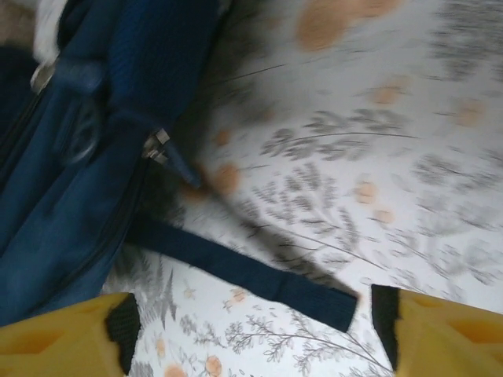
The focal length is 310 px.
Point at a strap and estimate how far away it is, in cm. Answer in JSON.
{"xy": [327, 305], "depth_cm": 19.8}
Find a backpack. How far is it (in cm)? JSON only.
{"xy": [56, 228], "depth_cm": 16.8}
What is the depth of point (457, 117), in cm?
16.7
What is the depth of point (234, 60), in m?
0.273
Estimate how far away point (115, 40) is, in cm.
15.4
